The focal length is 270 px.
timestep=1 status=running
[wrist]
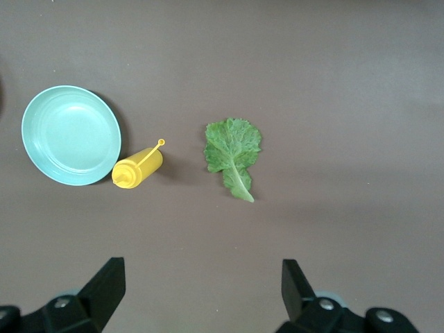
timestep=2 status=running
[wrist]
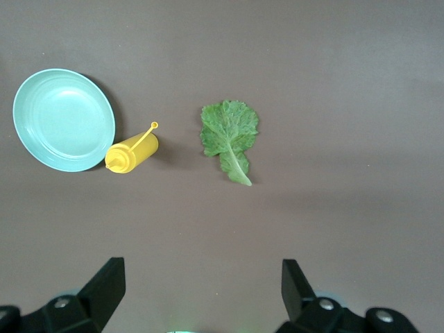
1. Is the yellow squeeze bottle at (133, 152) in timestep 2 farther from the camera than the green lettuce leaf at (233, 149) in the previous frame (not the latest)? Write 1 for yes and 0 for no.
0
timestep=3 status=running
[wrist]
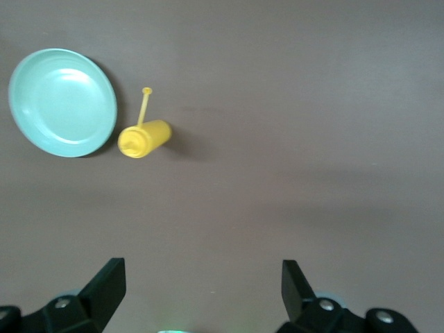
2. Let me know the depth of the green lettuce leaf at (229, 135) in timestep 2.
51.8 centimetres
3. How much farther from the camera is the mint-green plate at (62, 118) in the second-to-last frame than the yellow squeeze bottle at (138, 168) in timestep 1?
11.4 centimetres
